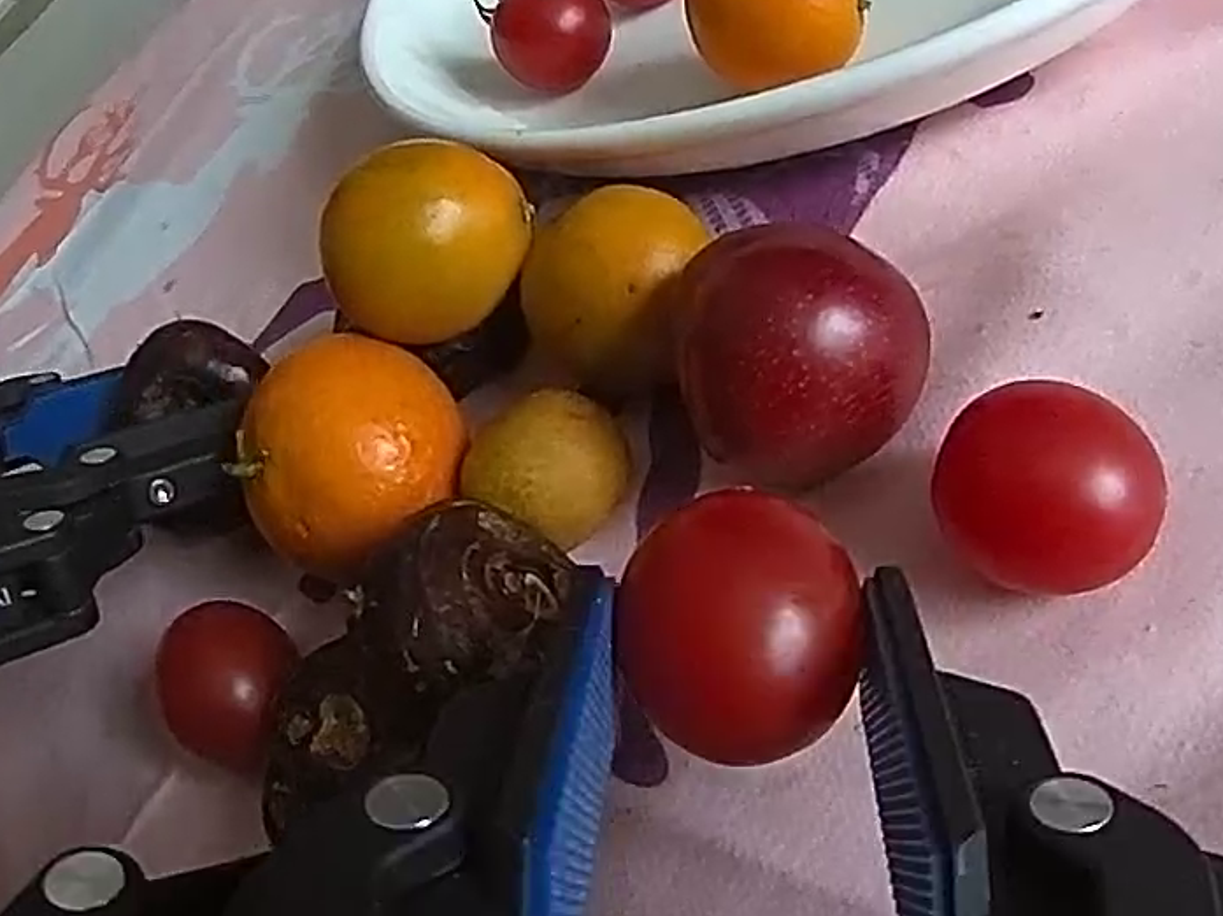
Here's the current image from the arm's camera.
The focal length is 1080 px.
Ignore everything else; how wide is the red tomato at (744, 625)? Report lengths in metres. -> 0.026
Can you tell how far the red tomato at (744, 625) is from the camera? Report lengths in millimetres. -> 108
